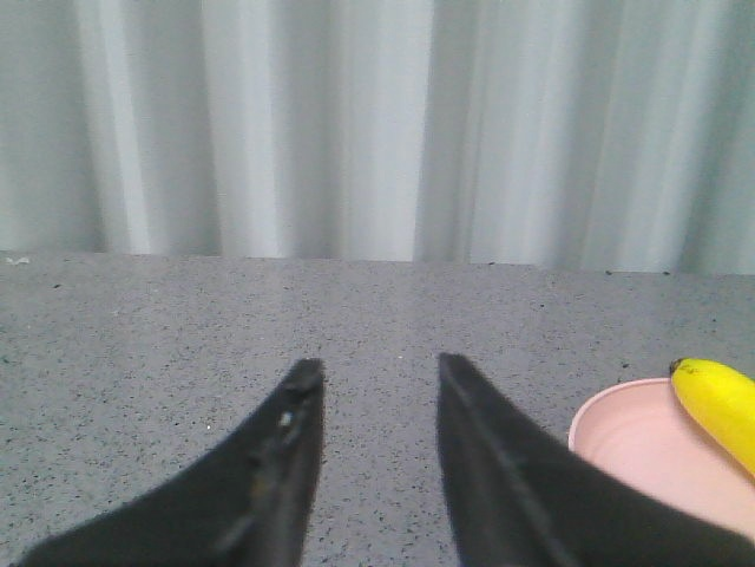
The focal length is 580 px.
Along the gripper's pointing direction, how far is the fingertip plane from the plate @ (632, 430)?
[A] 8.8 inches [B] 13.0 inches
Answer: A
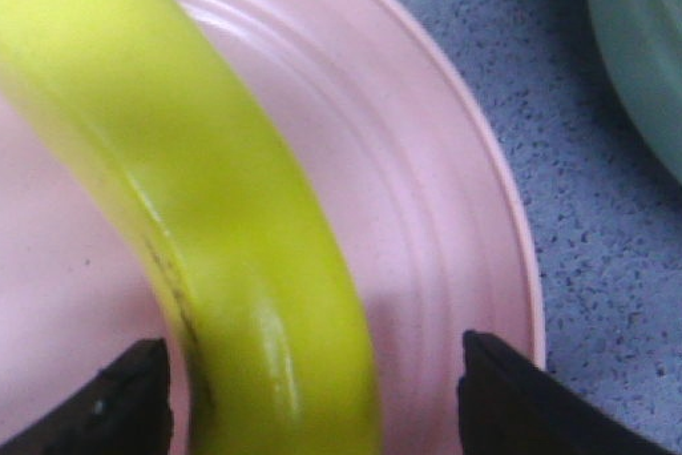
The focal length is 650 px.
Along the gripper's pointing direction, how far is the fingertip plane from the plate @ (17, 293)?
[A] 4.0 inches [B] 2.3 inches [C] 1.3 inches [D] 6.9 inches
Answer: C
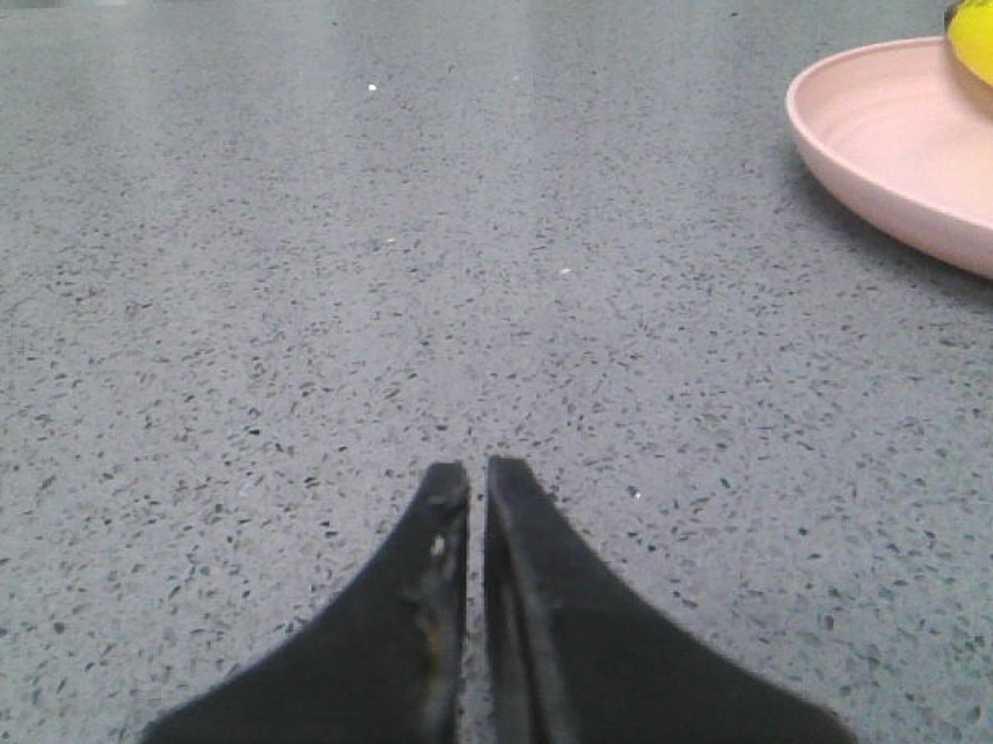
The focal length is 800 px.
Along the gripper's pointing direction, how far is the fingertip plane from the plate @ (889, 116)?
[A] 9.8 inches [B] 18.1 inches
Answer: A
